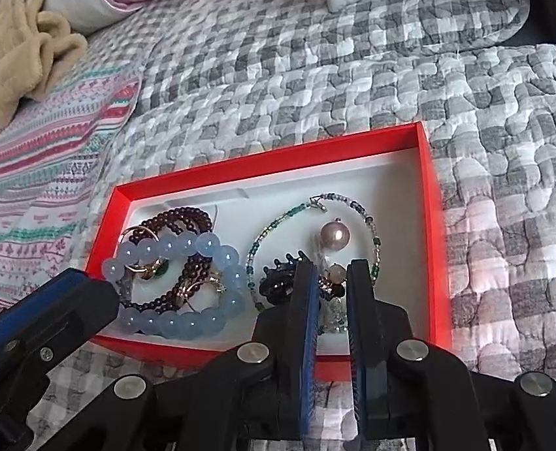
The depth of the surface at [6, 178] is 0.657 m.
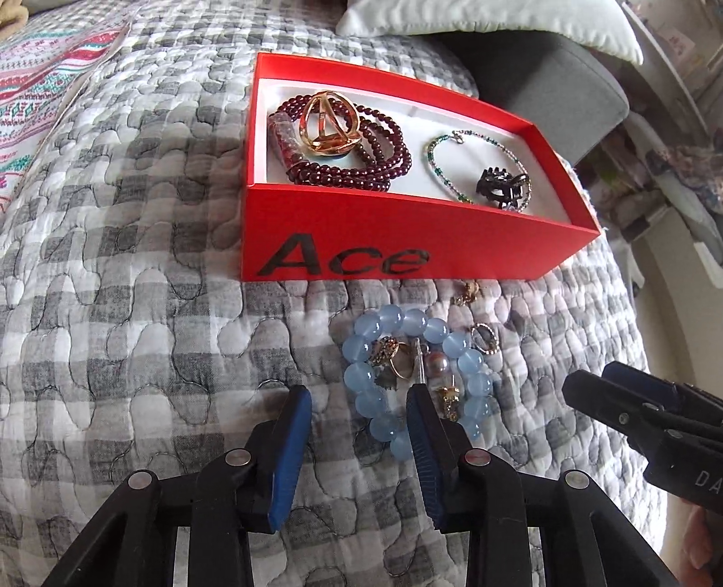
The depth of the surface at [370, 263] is 0.139 m.
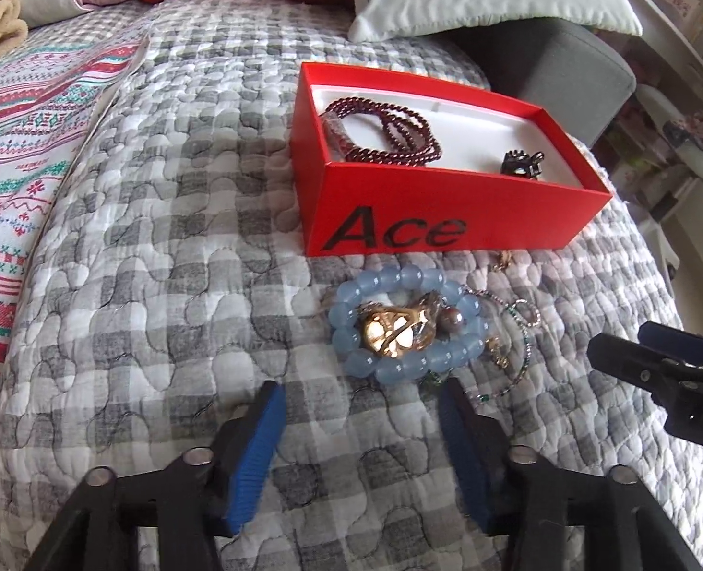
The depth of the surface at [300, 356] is 0.138 m.
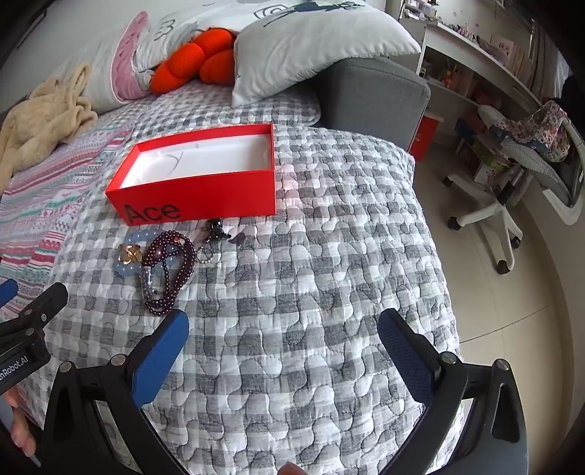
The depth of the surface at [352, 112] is 0.343 m.
